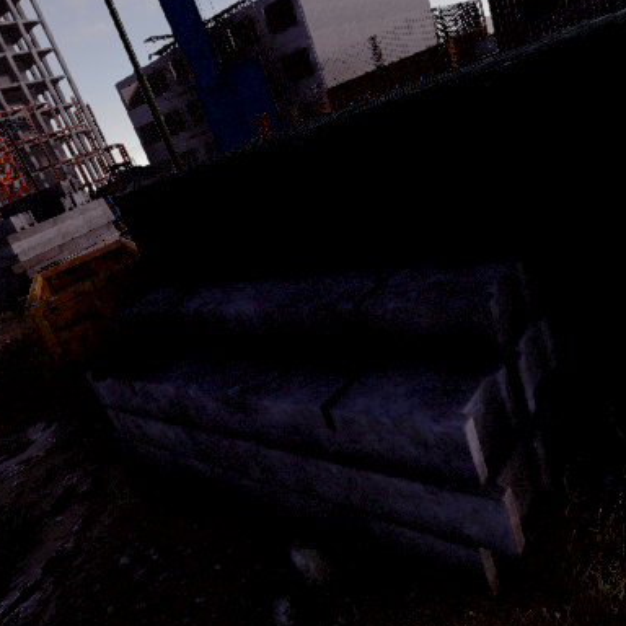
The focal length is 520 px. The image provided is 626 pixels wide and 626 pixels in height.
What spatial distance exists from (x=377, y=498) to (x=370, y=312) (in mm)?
1139

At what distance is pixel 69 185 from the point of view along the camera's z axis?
18.2 m

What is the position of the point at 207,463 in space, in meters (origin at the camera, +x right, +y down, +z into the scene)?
(-0.90, 1.28, 4.42)

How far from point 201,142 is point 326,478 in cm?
5298

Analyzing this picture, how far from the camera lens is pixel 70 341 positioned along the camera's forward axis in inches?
285

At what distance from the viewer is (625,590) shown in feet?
9.29

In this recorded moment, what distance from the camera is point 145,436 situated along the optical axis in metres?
4.96

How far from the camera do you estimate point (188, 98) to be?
50.0 meters

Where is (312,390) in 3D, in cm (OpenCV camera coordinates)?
(-1, 50, 340)

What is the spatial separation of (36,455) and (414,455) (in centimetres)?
579

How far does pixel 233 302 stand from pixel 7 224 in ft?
51.5

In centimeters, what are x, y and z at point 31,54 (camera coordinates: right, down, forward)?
(-4103, -3766, 7376)

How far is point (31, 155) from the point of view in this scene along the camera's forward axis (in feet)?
238

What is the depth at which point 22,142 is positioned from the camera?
224ft

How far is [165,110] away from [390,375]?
5544cm

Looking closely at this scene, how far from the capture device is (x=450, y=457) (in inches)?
107

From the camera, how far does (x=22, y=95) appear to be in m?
76.1

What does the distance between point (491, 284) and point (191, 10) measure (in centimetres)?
4836
